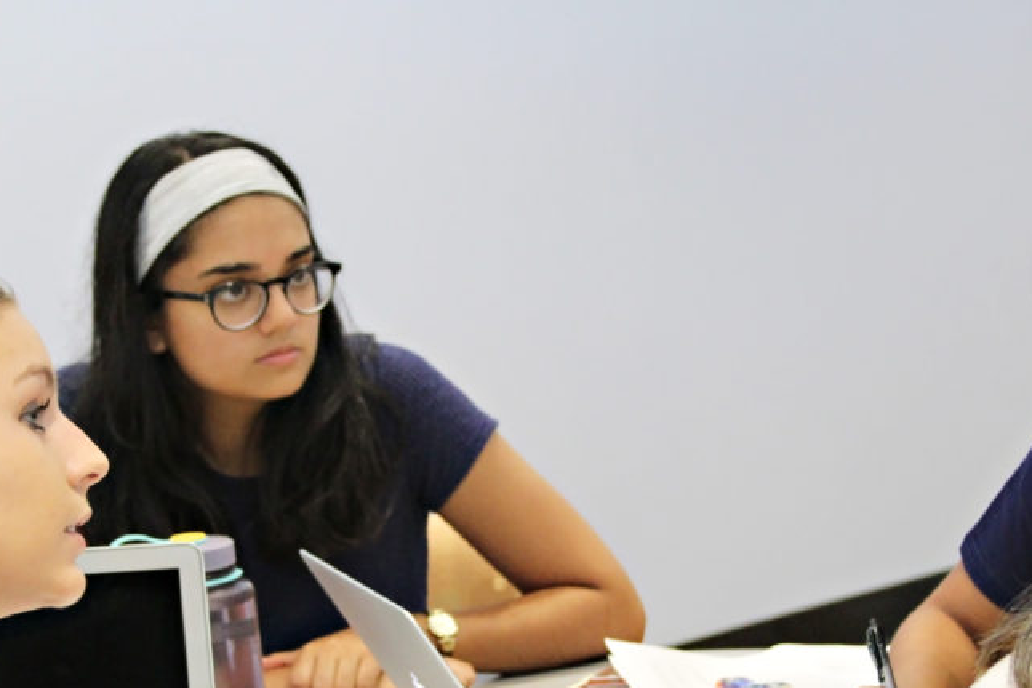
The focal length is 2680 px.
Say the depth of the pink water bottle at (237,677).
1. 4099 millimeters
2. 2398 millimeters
2
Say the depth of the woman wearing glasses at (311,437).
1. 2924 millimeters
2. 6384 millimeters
1
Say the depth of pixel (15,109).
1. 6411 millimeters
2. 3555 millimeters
2
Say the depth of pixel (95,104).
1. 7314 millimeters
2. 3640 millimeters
2
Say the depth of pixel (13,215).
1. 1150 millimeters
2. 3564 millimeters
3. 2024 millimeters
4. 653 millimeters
2
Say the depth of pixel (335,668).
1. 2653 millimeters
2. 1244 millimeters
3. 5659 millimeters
1
